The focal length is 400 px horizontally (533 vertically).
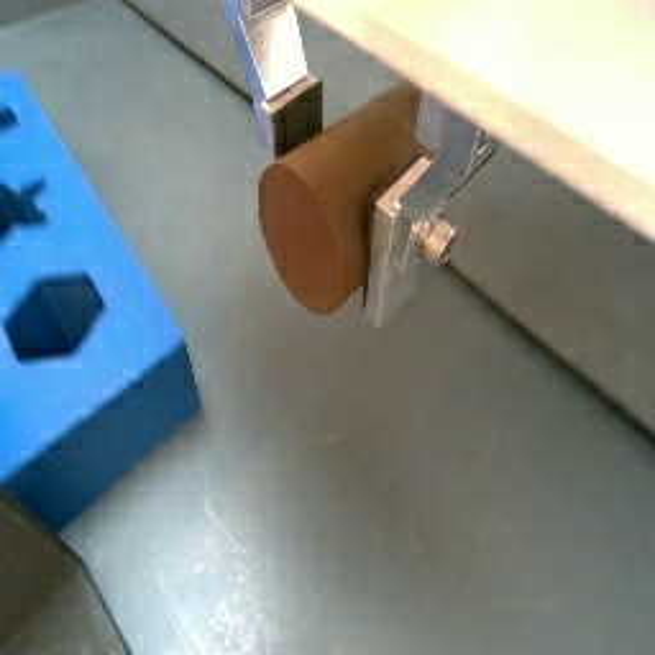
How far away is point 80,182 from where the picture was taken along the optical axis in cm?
22.9

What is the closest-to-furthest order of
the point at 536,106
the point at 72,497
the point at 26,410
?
1. the point at 536,106
2. the point at 26,410
3. the point at 72,497

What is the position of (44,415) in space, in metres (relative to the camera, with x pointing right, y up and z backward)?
(-0.113, -0.027, -0.162)

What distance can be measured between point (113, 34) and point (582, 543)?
20.31 inches

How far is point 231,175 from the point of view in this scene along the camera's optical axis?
12.65 inches

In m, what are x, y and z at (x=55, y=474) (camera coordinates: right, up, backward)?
(-0.112, -0.047, -0.168)

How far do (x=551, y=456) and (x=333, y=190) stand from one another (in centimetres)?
19.1

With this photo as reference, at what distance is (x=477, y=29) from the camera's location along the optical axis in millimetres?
67

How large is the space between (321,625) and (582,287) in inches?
8.26

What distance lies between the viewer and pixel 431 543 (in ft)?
0.65

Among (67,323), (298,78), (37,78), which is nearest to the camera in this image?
(298,78)

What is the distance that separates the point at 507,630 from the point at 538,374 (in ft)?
0.39

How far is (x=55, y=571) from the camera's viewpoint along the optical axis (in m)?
0.16

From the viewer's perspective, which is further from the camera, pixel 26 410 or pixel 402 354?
pixel 402 354

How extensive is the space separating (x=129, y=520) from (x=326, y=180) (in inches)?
6.33

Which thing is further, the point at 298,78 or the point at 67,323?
the point at 67,323

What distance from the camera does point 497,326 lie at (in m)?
0.27

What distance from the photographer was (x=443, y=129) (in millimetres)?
100

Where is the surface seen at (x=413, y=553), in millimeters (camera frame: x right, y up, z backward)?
(46, -84, -196)

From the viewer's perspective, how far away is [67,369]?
0.566 ft

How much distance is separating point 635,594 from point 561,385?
90mm

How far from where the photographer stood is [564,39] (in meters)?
0.06

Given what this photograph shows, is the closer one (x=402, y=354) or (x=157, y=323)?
(x=157, y=323)
